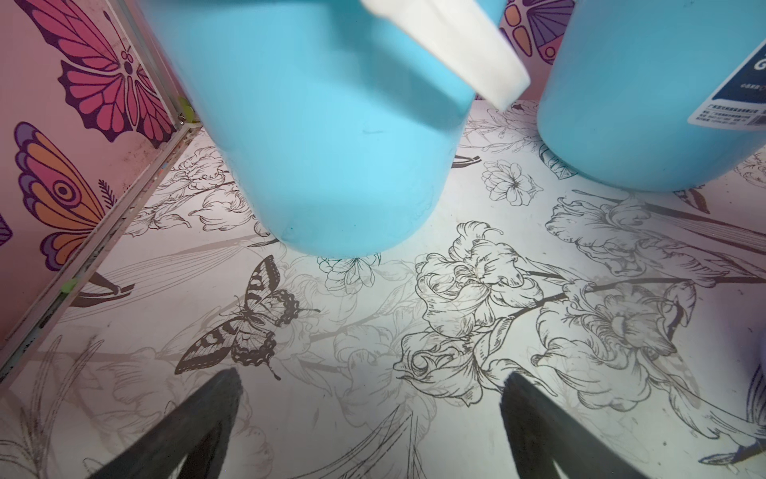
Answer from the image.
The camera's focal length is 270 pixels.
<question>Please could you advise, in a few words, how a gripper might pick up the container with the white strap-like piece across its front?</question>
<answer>Grip the white piece gently, then lift slowly.</answer>
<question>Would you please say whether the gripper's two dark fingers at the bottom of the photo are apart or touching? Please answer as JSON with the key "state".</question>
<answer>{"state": "apart"}</answer>
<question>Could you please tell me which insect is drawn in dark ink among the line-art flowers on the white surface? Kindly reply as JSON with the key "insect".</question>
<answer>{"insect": "butterfly"}</answer>
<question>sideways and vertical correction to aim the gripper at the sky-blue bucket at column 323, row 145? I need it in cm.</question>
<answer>Aiming the tool tip at the sky-blue bucket at column 323, row 145 without moving forward requires 2.1 cm left and 6.7 cm up.</answer>
